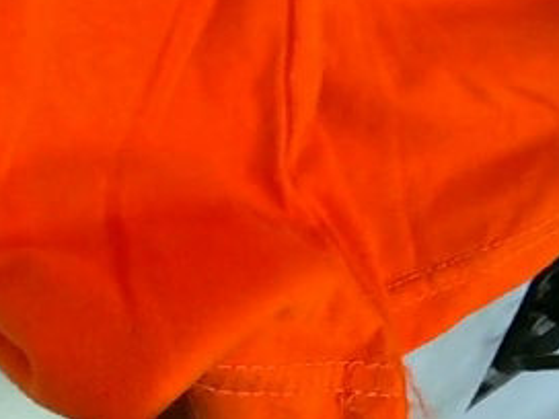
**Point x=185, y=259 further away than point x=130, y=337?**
Yes

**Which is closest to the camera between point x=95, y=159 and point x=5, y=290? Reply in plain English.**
Point x=5, y=290 is nearer the lens.

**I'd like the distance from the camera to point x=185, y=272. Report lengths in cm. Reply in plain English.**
I'd estimate 14.8 centimetres.

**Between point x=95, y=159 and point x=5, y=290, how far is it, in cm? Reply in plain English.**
Best guess: 3.5 centimetres.

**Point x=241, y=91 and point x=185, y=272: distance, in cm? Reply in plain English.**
That's roughly 4.8 centimetres.

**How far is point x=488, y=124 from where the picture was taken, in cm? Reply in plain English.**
21.0 centimetres.

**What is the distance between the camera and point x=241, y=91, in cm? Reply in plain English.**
About 17.7 centimetres.

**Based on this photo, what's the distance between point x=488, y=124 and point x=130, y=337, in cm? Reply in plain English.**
Around 11.7 centimetres, point to point.

